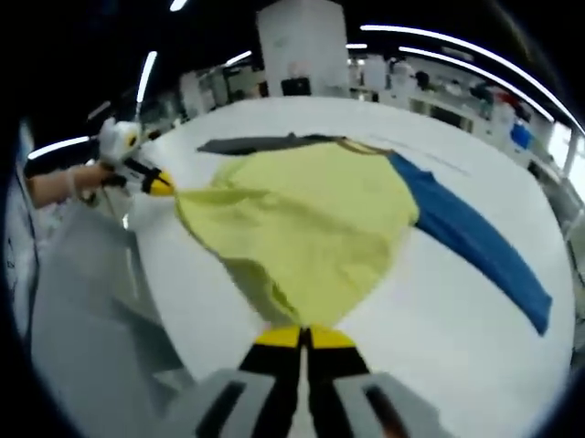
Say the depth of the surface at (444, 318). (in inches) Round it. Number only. 5
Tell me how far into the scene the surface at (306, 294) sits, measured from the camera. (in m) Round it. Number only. 0.16
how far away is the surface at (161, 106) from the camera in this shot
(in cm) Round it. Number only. 315
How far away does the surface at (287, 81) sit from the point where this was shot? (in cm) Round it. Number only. 204
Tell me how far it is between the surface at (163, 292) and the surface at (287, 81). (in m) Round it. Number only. 2.91
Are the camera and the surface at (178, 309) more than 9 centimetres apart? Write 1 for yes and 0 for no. 1
